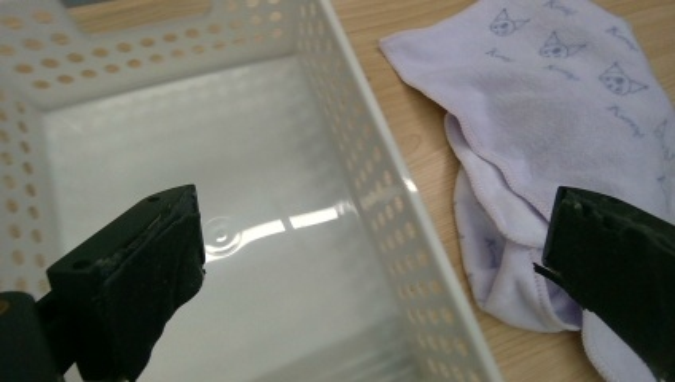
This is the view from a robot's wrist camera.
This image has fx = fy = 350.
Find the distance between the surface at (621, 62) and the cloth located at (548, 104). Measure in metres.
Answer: 0.066 meters.
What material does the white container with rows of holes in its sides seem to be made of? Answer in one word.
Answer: plastic
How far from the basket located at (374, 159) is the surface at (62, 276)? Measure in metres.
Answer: 0.161 meters.
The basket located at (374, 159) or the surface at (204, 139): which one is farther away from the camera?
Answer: The surface at (204, 139).
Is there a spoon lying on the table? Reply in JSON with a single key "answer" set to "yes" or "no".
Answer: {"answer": "no"}
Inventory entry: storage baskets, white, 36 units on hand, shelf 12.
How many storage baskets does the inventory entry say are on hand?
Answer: 36 units
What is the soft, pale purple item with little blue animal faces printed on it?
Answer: a cloth
